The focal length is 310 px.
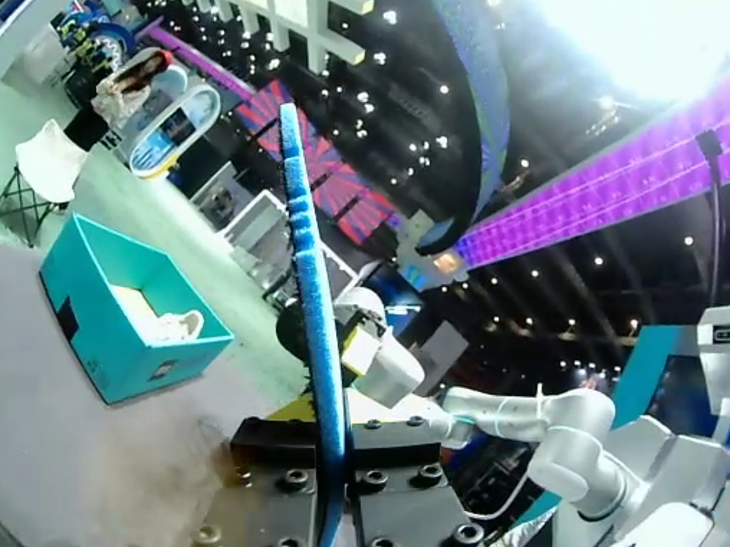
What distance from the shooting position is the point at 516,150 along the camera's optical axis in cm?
445.3

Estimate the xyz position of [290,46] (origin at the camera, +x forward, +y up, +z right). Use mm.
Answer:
(5526, 5349, -1654)

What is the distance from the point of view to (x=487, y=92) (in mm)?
3517

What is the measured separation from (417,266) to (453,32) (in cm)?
512.5

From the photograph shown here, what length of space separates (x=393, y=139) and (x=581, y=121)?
3.95 metres

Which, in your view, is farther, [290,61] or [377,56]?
[290,61]

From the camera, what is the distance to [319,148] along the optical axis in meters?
6.98

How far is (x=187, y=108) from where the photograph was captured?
433.2 centimetres

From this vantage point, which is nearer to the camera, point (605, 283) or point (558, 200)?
point (558, 200)

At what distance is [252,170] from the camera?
662.7cm

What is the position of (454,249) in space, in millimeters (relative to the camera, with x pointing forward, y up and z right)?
(6621, 552, 2015)

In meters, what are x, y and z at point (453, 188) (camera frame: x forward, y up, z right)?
(5.894, 1.736, 1.816)

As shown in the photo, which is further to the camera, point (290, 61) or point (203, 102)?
point (290, 61)

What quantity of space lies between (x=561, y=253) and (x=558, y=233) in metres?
0.90

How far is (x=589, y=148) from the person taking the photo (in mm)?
3360

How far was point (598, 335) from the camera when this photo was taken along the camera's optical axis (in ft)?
16.49

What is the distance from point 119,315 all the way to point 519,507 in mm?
4750

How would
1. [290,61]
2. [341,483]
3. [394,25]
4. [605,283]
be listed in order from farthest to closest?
[290,61]
[605,283]
[394,25]
[341,483]

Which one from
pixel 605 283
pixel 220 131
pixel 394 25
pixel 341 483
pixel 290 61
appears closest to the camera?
pixel 341 483

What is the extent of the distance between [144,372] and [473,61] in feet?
14.49

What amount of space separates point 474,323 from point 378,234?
3202mm

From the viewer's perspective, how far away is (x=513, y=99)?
380.0 cm

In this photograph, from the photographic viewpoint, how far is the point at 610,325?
4.64 metres
